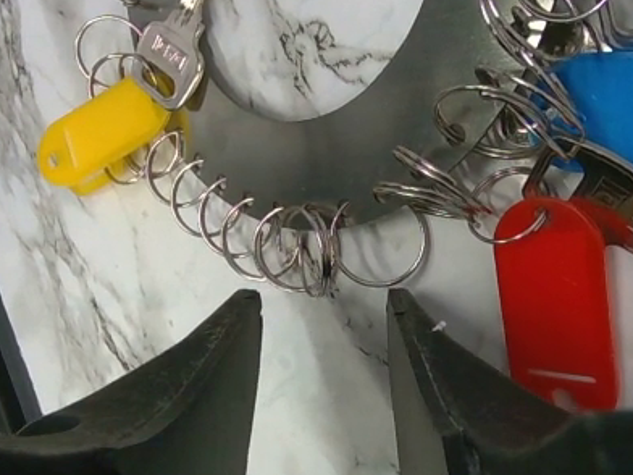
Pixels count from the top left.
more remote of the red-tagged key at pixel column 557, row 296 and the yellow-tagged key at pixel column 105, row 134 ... yellow-tagged key
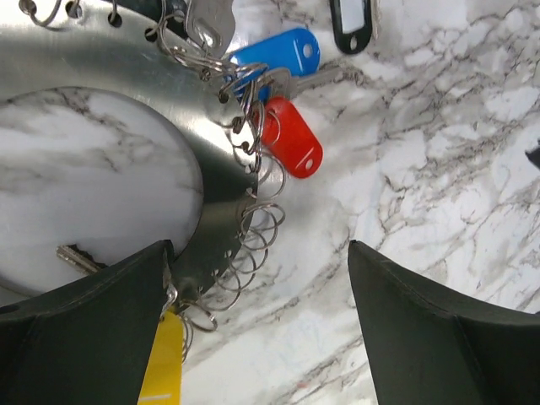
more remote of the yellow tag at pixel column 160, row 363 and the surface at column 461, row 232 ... surface at column 461, row 232
